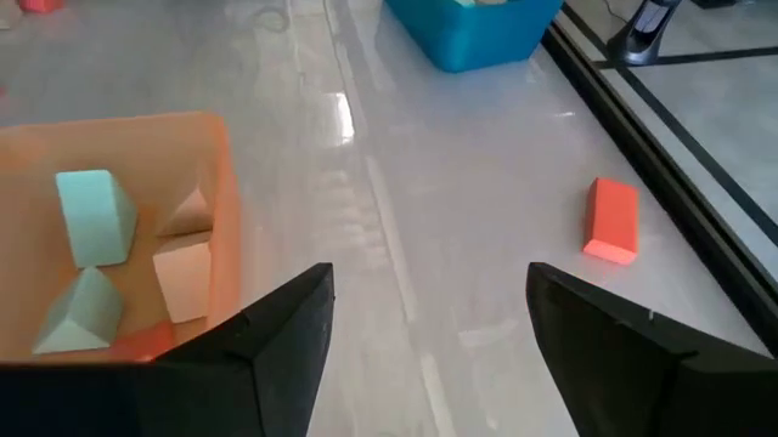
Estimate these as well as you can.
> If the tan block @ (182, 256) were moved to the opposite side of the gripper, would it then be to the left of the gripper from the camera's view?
no
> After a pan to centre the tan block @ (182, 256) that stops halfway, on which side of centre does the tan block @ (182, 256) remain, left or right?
left
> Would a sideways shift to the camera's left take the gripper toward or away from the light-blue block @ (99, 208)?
toward
